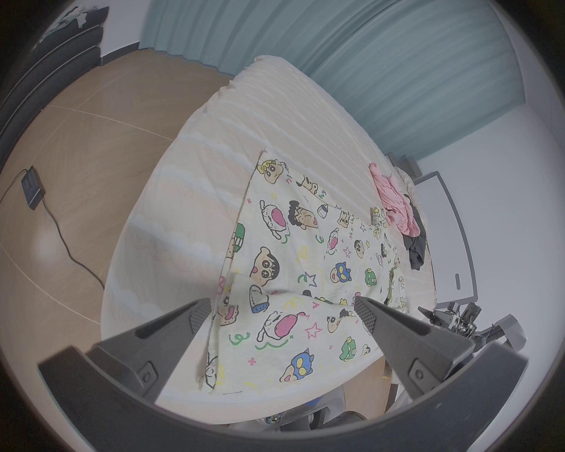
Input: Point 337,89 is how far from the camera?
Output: Approximately 99.7 centimetres.
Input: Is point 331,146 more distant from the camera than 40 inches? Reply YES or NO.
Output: NO
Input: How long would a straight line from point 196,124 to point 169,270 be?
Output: ~23.5 centimetres
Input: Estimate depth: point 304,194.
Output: Around 28.6 centimetres.
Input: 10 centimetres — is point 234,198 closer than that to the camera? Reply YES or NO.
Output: NO
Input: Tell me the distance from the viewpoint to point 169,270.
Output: It's roughly 12.9 centimetres from the lens.
